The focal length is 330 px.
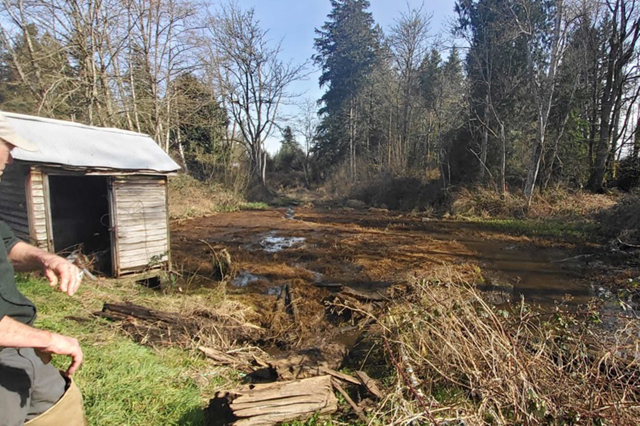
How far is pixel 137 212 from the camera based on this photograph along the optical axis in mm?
7059

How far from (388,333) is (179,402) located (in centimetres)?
262

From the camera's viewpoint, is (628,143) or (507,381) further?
(628,143)

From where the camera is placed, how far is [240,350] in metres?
4.59

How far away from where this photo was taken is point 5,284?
4.79 feet

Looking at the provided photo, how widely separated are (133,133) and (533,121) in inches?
757

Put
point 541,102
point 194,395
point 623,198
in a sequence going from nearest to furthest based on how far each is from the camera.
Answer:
1. point 194,395
2. point 623,198
3. point 541,102

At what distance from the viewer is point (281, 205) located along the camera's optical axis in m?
25.7

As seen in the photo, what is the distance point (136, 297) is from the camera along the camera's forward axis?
20.0 ft

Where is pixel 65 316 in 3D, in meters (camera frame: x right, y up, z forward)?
(-3.44, -1.41, 4.47)

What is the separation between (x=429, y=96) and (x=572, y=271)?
1879cm

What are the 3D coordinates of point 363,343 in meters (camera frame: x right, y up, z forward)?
(0.64, -1.92, 4.85)

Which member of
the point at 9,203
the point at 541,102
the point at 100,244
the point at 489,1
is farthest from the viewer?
the point at 489,1

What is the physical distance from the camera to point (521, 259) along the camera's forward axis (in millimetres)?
9922

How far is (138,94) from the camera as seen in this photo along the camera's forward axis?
17266 mm

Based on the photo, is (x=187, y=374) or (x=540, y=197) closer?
(x=187, y=374)

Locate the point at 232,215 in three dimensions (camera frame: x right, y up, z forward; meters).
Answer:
(-5.20, -0.16, 19.73)

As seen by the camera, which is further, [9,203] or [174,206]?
[174,206]

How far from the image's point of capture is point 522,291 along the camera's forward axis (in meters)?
7.42

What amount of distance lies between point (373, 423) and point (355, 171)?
27640 millimetres

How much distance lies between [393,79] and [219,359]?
93.6ft

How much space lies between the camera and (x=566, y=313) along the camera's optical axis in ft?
12.6

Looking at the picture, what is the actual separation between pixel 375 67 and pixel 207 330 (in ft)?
105
